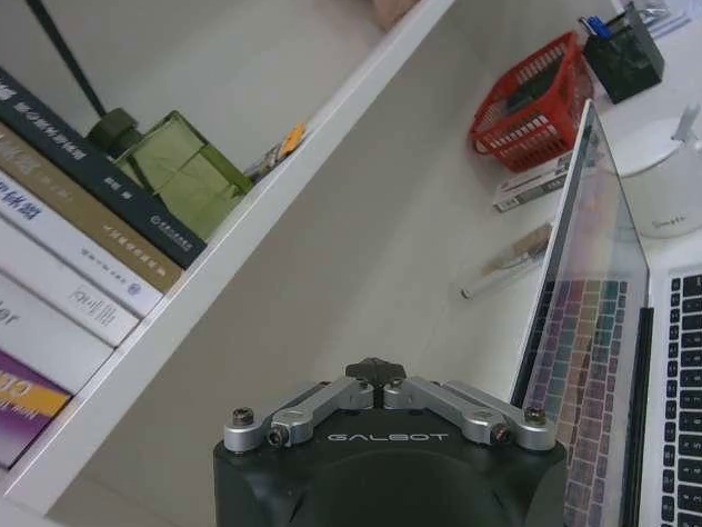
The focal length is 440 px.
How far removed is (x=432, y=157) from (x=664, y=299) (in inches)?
14.83

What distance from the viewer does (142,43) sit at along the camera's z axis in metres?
0.462

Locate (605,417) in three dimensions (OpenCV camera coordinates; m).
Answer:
(0.175, 0.106, 0.296)

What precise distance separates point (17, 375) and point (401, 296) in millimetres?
444

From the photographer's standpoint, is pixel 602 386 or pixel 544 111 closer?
pixel 602 386

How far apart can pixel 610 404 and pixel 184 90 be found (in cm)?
50.1

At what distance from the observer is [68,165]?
24.4 centimetres

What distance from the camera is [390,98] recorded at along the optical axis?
25.13 inches

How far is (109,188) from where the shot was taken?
0.253 metres

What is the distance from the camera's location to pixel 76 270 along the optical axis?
231mm

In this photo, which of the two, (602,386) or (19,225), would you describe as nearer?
(19,225)

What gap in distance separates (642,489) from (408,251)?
1.225 ft

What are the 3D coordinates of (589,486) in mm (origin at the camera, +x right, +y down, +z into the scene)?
(145, 135, 260)

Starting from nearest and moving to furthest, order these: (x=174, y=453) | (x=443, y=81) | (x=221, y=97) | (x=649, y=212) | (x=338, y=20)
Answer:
1. (x=174, y=453)
2. (x=649, y=212)
3. (x=221, y=97)
4. (x=338, y=20)
5. (x=443, y=81)

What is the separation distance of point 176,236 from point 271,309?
0.229 metres

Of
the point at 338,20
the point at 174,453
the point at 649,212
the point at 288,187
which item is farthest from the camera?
the point at 338,20

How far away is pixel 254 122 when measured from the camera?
521 mm

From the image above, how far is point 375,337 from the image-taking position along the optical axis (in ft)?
1.811

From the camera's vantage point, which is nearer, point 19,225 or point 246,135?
point 19,225

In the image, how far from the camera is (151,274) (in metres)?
0.253

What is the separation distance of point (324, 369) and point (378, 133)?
1.087 feet

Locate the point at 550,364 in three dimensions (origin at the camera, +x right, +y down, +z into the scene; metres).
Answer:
(0.108, 0.055, 0.235)

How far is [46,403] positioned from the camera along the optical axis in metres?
0.211
